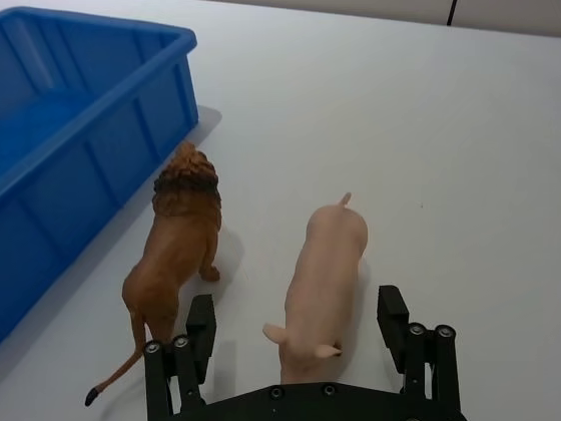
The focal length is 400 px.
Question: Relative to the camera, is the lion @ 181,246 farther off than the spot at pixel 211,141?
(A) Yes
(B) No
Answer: (B) No

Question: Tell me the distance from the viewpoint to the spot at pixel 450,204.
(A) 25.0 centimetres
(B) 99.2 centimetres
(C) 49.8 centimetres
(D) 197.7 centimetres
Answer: (A) 25.0 centimetres

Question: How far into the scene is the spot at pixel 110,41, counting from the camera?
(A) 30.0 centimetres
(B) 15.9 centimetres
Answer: (A) 30.0 centimetres

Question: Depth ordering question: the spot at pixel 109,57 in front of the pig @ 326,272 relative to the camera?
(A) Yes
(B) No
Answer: (B) No

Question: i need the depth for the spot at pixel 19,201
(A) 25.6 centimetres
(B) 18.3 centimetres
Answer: (B) 18.3 centimetres

